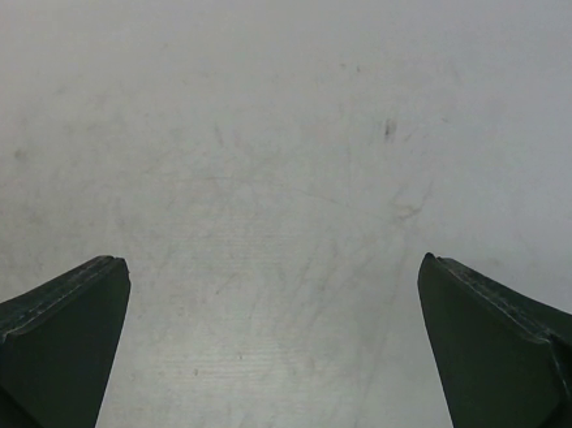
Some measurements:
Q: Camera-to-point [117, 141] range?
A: 52.6 cm
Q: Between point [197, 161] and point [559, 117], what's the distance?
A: 34.6 cm
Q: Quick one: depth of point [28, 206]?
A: 50.6 cm
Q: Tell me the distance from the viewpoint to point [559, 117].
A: 47.9 cm
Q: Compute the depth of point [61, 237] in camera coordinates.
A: 48.6 cm
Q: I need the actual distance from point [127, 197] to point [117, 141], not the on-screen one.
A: 6.9 cm
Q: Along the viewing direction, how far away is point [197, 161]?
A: 50.4 cm
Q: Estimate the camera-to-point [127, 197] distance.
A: 49.7 cm
